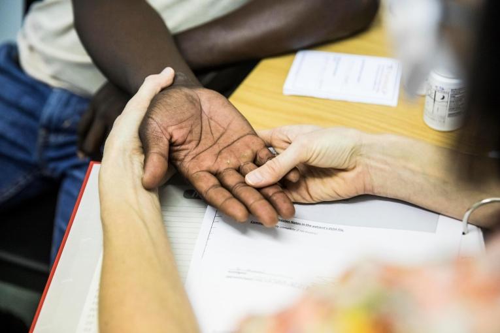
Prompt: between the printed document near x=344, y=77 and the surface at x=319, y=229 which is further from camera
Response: printed document near x=344, y=77

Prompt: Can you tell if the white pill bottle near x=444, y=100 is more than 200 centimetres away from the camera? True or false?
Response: False

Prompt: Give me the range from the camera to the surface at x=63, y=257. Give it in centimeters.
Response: 84.8

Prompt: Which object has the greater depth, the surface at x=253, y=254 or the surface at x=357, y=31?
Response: surface at x=357, y=31

